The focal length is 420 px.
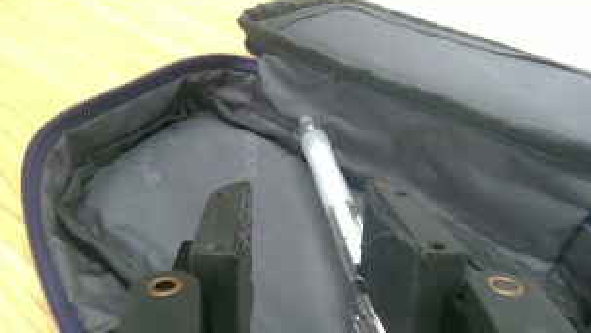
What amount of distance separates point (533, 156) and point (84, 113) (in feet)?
0.561

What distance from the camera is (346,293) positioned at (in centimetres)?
15.2

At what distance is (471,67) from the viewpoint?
0.653 ft

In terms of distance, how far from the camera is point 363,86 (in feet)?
0.610

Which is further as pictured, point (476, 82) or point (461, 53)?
point (461, 53)

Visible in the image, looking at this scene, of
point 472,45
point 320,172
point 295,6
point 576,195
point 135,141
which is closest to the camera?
point 576,195

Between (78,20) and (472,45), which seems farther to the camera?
(78,20)

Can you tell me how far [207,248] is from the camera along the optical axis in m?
0.074

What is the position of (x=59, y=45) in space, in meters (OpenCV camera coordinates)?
(-0.163, -0.083, 0.288)

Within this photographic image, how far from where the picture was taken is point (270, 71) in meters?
0.210

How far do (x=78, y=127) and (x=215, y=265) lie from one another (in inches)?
5.13

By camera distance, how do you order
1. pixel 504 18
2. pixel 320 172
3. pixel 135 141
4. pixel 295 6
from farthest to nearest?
pixel 504 18 → pixel 295 6 → pixel 135 141 → pixel 320 172

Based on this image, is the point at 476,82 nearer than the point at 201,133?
Yes

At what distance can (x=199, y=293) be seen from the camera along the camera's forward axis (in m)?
0.068

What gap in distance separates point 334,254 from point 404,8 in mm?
198

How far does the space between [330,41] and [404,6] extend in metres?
0.113

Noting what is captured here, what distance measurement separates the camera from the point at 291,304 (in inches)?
5.88

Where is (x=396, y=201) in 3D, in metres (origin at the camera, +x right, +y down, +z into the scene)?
(0.022, 0.008, 0.093)

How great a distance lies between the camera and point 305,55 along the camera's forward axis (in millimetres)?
199

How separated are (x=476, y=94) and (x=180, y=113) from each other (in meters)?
0.137

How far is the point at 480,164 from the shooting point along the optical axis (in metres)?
0.162

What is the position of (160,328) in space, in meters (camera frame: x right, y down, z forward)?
(-0.019, 0.023, 0.058)

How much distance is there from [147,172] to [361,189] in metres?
0.096
